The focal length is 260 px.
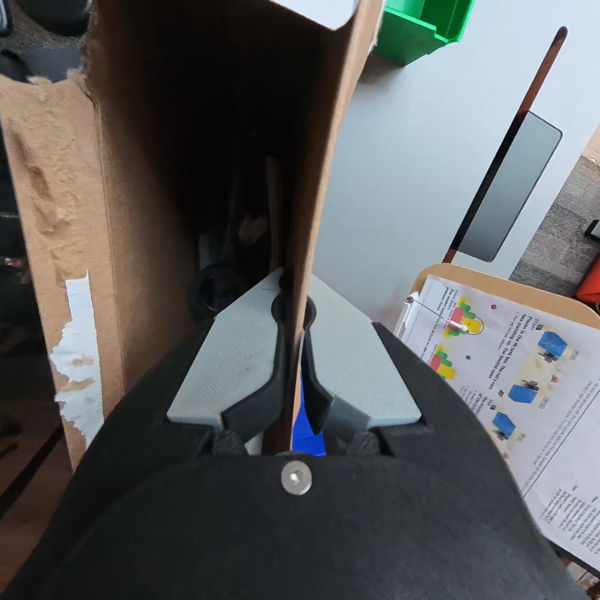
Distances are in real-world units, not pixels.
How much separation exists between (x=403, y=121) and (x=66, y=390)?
0.533 m

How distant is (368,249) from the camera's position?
498mm

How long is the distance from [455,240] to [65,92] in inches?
23.50

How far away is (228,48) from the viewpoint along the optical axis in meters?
0.131

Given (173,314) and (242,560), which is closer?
(242,560)

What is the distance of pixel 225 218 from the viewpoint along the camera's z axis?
0.263 m

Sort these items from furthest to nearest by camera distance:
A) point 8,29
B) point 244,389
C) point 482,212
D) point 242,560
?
1. point 482,212
2. point 8,29
3. point 244,389
4. point 242,560

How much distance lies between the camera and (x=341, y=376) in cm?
7.5

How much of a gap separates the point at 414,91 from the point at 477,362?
0.437 m

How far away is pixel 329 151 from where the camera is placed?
73 millimetres

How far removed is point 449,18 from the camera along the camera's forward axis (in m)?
0.329

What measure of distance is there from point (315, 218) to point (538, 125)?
0.646 metres

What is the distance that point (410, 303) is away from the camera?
46.2 centimetres

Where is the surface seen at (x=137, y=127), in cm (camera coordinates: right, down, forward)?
(-6.5, -6.9, 10.3)

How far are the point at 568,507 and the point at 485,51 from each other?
668 mm

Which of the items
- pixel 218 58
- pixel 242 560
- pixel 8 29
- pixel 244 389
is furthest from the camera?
pixel 8 29

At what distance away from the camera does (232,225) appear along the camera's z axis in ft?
0.768

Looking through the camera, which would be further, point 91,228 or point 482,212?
point 482,212

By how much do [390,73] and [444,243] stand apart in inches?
11.93

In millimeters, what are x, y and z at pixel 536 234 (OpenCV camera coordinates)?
(1212, -340, 1378)

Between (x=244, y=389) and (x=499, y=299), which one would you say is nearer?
(x=244, y=389)

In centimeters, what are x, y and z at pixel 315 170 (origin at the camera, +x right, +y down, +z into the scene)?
(0.5, -4.2, 8.5)

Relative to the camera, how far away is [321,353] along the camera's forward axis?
0.083 metres
